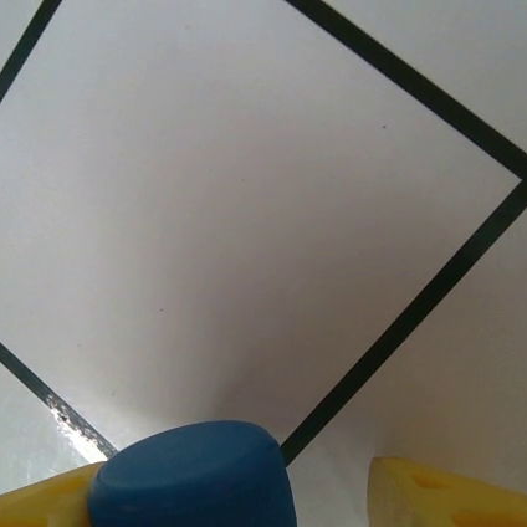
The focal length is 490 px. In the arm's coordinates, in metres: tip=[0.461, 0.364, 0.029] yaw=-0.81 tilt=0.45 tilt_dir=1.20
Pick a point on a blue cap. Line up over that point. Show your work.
Blue cap: pixel (193, 518)
Going straight down, the gripper lands at: (246, 484)
Error right in the image ≈ -0.003 m
Error up in the image ≈ 0.006 m (measured in the arm's xy plane; from this camera angle, the point appears below the landing spot)
Image right, in the arm's axes = (cos(yaw), sin(yaw)) = (cos(-0.81), sin(-0.81)) = (0.689, -0.724)
Image up, in the arm's axes = (-sin(yaw), cos(yaw)) = (0.724, 0.689)
Move = error right * image right + error up * image up = -0.003 * (0.689, -0.724) + 0.006 * (0.724, 0.689) = (0.002, 0.006) m
New position = tip + move = (0.461, 0.364) + (0.002, 0.006) = (0.463, 0.370) m
Distance to move = sqrt(0.002^2 + 0.006^2) = 0.006 m
Lined up to begin with (within 0.02 m)? 0.006 < 0.02, so yes
